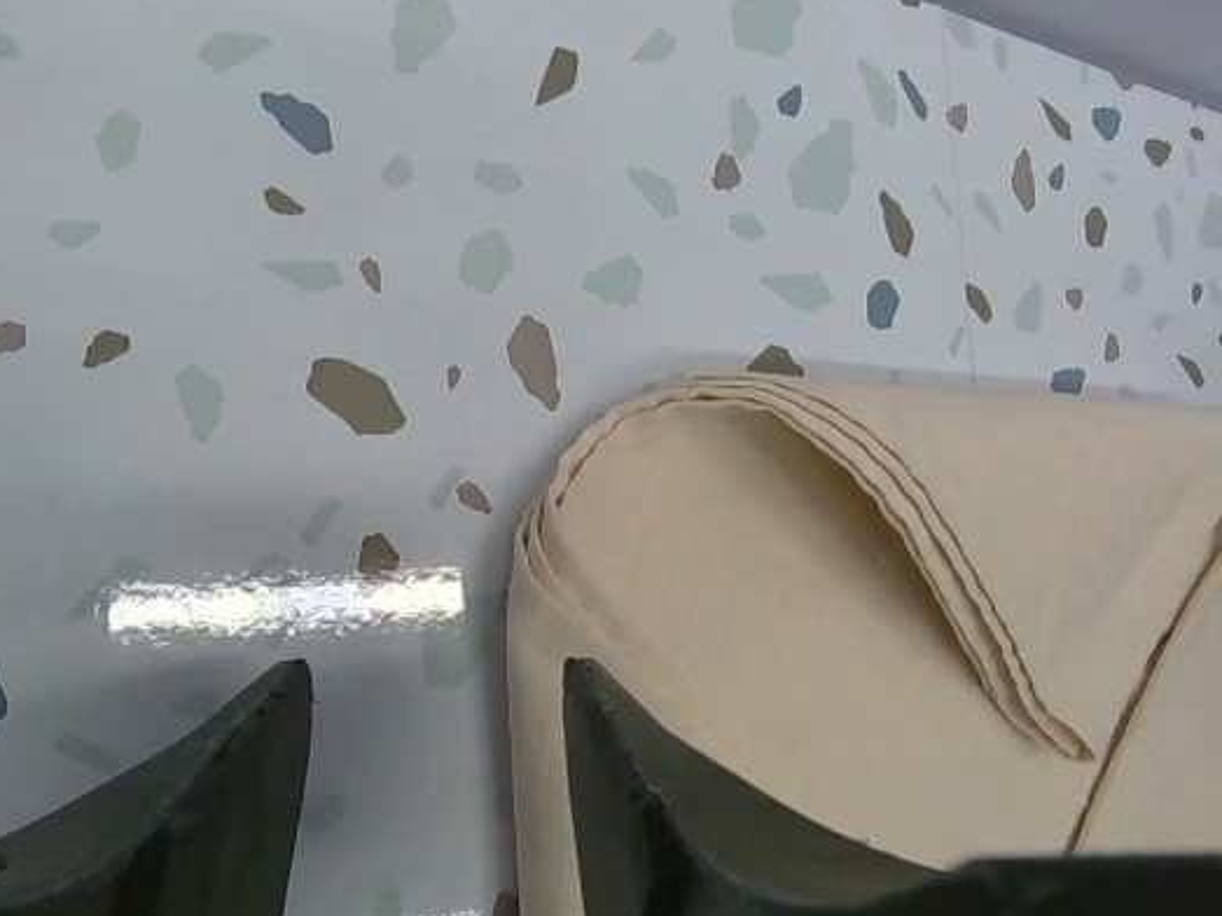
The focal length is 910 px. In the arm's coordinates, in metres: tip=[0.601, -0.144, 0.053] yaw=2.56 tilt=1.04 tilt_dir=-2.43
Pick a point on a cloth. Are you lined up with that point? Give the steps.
Cloth: at (907, 606)
Going straight down, the gripper lands at: (374, 667)
Offset right in the picture ≈ 0.140 m
Offset up in the picture ≈ 0.015 m
Picture right, in the arm's axes = (cos(yaw), sin(yaw)) = (cos(2.56), sin(2.56)) = (-0.836, 0.549)
Picture up, in the arm's axes = (-sin(yaw), cos(yaw)) = (-0.549, -0.836)
Move = offset right × picture right + offset up × picture up = 0.140 × (-0.836, 0.549) + 0.015 × (-0.549, -0.836) = (-0.125, 0.064) m
New position = tip + move = (0.601, -0.144) + (-0.125, 0.064) = (0.476, -0.080) m
Distance to move = √((-0.125)² + 0.064²) = 0.140 m
Lined up (within 0.02 m)? 0.140 ≥ 0.02, so no
